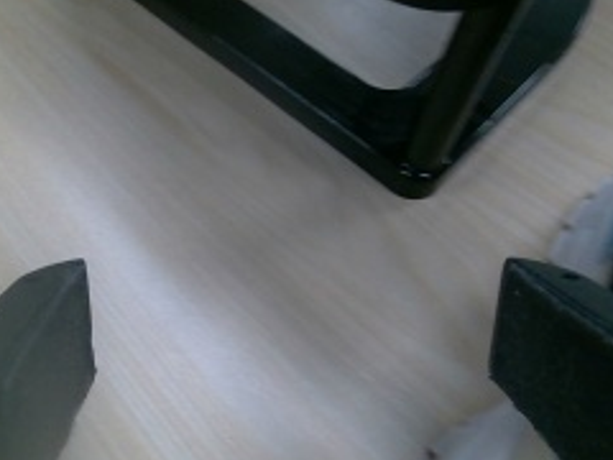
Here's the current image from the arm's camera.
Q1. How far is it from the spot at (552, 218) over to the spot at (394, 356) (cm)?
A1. I get 9.1 cm.

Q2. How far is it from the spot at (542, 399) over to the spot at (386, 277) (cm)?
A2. I get 12.2 cm.

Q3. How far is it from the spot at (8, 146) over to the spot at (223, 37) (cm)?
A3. I get 10.5 cm.

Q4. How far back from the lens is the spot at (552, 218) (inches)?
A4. Estimated at 9.2 in.

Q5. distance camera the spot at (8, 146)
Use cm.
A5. About 22.0 cm.

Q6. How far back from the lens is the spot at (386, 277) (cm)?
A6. 21.0 cm or so.

